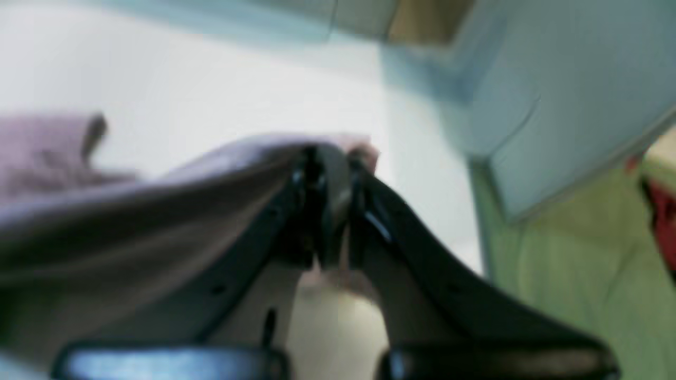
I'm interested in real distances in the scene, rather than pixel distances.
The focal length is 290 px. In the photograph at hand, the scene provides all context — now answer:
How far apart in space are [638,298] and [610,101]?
0.952 feet

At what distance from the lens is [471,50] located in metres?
0.508

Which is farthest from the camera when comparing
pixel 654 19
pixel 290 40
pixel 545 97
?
pixel 290 40

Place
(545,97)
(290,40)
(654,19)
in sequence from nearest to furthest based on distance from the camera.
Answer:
1. (654,19)
2. (545,97)
3. (290,40)

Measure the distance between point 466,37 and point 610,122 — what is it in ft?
1.033

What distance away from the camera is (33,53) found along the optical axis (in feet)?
1.123

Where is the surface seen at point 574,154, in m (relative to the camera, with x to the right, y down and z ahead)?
(0.262, -0.040, 0.319)

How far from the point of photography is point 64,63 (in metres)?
0.348

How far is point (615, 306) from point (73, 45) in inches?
30.46

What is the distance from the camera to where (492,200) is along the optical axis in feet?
1.358

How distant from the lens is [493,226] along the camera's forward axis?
388 mm

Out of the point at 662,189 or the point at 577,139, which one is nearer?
the point at 577,139

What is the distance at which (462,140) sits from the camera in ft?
1.543

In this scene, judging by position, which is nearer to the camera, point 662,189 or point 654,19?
point 654,19

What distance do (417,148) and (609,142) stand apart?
0.214 m

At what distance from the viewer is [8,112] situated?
297 millimetres

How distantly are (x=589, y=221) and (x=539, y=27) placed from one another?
0.299m

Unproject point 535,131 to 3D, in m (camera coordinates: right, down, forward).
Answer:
(0.252, -0.076, 0.368)

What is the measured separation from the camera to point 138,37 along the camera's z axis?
1.322 feet

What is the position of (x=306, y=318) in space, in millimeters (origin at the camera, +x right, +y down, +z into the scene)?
(-31, 120, 272)

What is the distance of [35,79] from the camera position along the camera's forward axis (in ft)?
1.068

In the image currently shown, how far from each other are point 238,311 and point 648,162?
0.851 metres

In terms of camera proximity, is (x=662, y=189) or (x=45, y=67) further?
(x=662, y=189)
